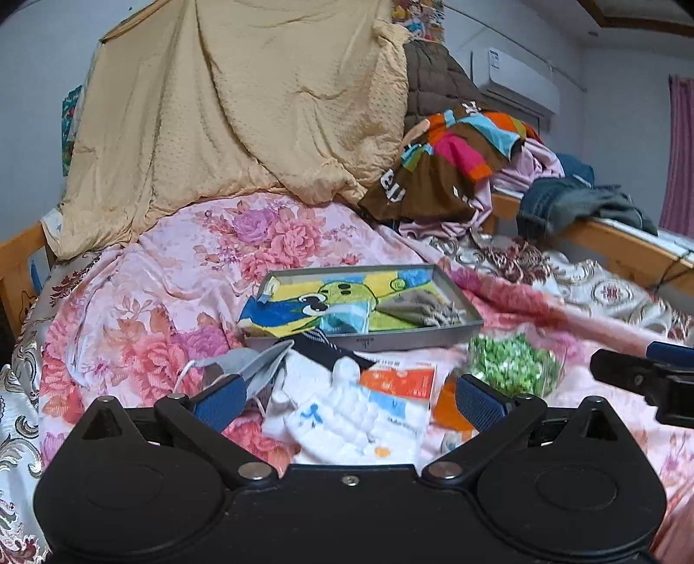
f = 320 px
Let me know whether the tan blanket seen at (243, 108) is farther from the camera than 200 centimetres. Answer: no
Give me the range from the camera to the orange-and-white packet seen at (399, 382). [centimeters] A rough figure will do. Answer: 35 centimetres
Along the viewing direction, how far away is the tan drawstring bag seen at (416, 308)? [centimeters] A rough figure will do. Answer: 51 centimetres
